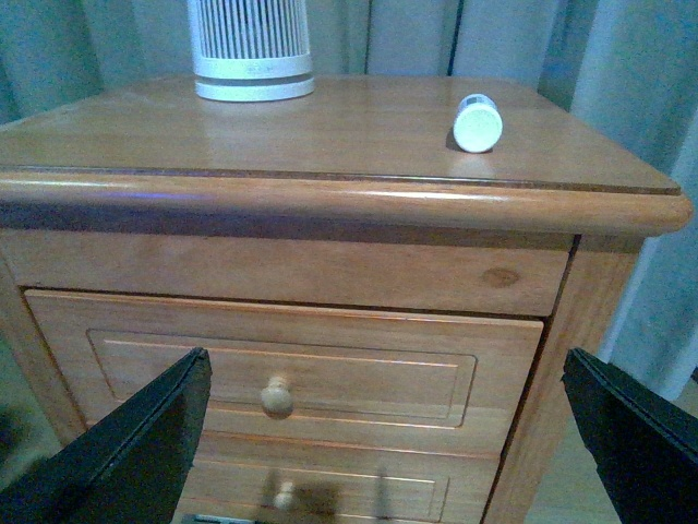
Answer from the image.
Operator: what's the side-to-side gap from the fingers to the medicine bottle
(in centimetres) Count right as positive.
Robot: 7.2
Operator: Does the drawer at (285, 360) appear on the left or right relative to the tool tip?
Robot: left
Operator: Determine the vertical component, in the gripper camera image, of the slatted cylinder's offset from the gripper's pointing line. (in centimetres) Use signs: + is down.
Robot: -4.4
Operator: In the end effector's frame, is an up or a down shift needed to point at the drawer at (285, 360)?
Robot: down
